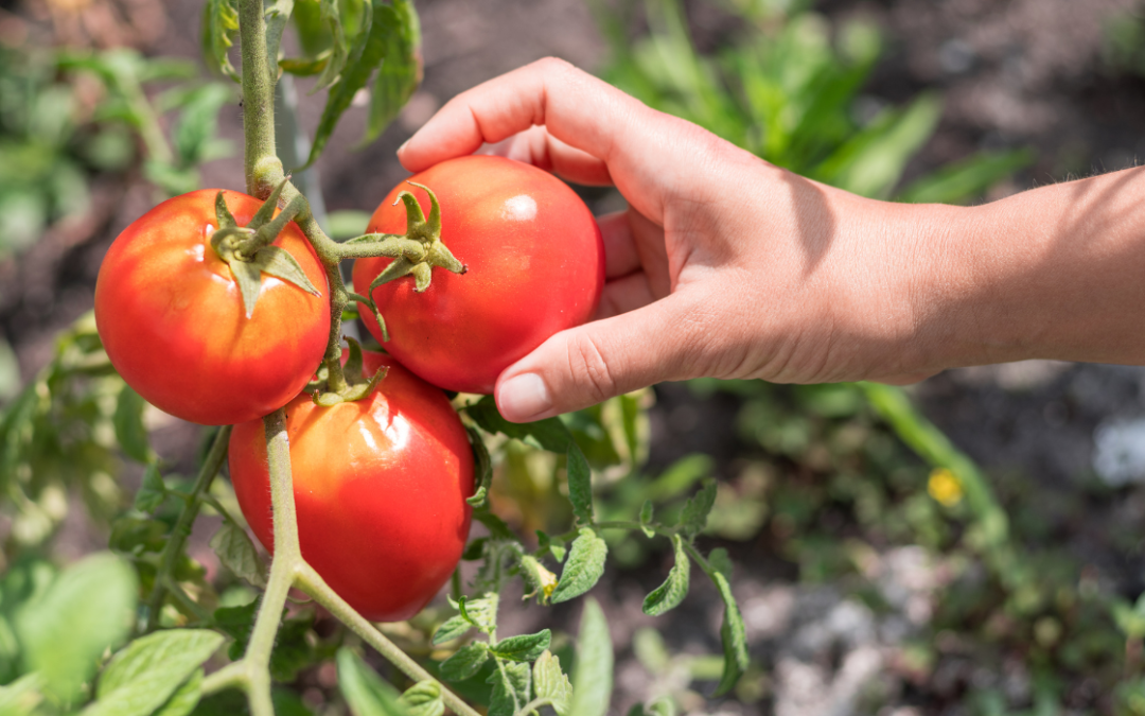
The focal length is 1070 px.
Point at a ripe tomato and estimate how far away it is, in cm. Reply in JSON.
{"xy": [370, 490], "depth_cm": 29.4}
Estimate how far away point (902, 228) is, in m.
0.359
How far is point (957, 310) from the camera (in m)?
0.354
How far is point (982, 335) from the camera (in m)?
0.359
